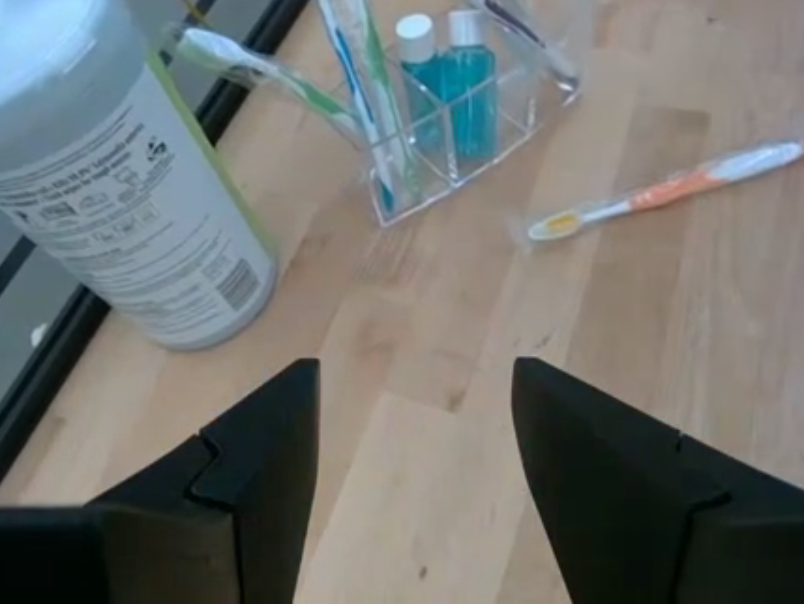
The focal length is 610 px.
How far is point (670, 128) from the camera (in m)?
0.404
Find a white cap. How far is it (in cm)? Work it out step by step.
Position in the image: (416, 30)
Opposite edges: (412, 16), (419, 62)
Apparent span = sqrt((419 - 412)^2 + (62 - 16)^2) = 47 px
Physical span ≈ 2.8 cm
Depth = focal length * physical span / apparent span = 610 * 2.8 / 47 = 36.3 cm
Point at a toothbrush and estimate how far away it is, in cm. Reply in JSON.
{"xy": [724, 171], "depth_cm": 37.5}
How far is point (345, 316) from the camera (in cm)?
38.5
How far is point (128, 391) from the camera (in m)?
0.390
